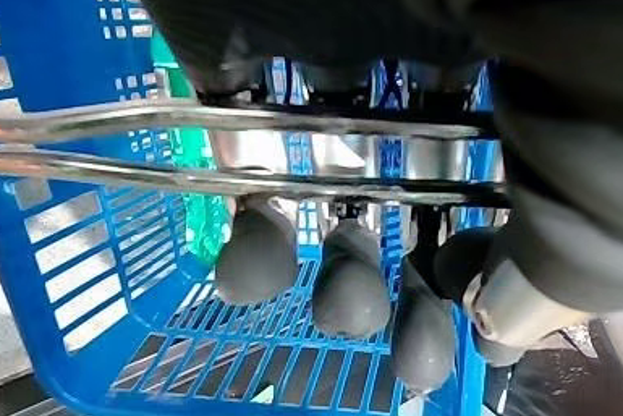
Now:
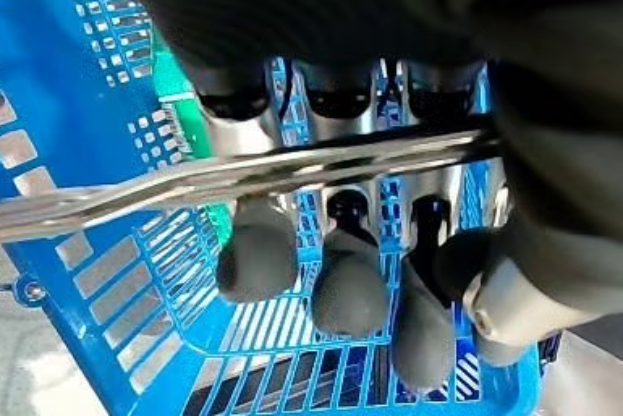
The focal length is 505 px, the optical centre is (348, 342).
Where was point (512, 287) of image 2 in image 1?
on the gripper
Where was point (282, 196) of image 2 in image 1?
on the gripper
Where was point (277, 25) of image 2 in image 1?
on the gripper
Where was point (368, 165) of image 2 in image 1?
moved
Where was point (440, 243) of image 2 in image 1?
on the gripper
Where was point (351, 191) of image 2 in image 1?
on the gripper
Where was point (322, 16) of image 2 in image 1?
on the gripper
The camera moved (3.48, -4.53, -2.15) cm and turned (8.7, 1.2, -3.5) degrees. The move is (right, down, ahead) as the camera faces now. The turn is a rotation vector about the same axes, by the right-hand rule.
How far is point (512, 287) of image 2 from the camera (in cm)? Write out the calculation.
Match in image 1: it moves with the camera, so can't triangulate
Depth by eye ~ 9.7 cm
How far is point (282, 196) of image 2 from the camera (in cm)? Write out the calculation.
Match in image 1: it moves with the camera, so can't triangulate
Depth by eye ~ 12.4 cm
